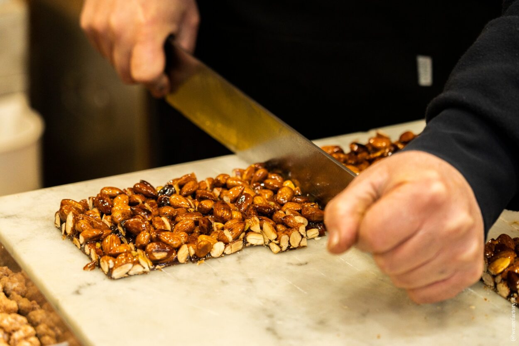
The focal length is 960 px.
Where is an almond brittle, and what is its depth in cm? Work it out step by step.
Pixel: (188, 219)
Opposite edges: (63, 234), (319, 207)
Size in the image = √((319 - 63)² + (234 - 207)²) = 257 px
Physical size ≈ 21.3 cm
Depth = focal length · physical size / size in the image = 960 · 21.3 / 257 = 79.6 cm
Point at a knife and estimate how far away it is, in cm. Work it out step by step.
Pixel: (250, 126)
Opposite edges: (166, 67), (340, 190)
Size in the image = √((340 - 166)² + (190 - 67)²) = 213 px
Physical size ≈ 20.9 cm
Depth = focal length · physical size / size in the image = 960 · 20.9 / 213 = 94.2 cm
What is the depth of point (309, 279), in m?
0.754
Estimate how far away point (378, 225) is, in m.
0.613
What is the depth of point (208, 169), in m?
0.927
